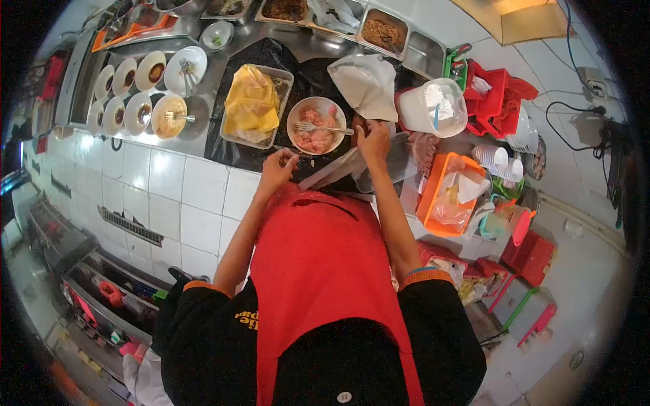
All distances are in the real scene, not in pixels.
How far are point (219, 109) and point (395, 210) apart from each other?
60.2 cm

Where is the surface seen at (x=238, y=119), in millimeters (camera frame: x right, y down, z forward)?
(-239, -245, 539)

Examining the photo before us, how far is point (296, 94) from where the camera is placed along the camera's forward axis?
0.569 metres

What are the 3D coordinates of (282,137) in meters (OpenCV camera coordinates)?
(-0.118, -0.204, 0.608)

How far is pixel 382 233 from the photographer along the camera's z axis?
0.486 meters

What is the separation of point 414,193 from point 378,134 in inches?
12.57

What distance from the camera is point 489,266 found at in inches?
79.41

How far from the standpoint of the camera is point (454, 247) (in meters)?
2.004

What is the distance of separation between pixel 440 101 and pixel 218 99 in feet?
2.335

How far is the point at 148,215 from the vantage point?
1.436 meters

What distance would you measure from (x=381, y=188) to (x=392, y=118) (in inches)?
9.12

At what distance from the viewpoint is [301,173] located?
676 mm

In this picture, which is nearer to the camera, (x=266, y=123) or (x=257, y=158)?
(x=266, y=123)

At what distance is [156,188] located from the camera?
1387mm

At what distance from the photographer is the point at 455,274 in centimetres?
163.8

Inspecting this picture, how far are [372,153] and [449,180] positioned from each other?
326 millimetres

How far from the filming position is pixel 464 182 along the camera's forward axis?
0.569m

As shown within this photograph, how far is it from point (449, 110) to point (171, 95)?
0.932m

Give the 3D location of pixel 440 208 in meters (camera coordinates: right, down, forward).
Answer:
(0.454, 0.017, 0.701)
